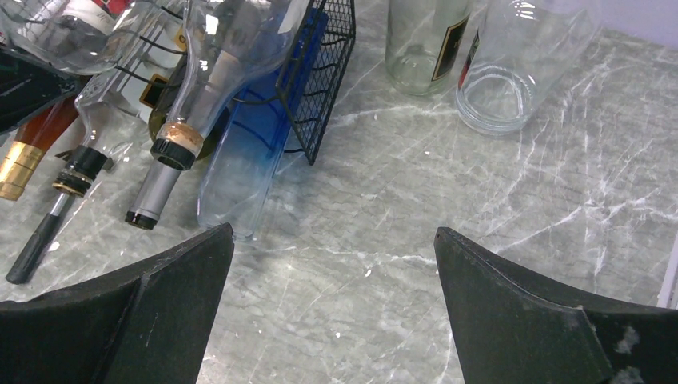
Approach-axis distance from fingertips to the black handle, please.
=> 0.127m
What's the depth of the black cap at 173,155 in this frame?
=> 0.234m
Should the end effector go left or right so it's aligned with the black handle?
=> Left
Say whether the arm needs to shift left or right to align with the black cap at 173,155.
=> Left
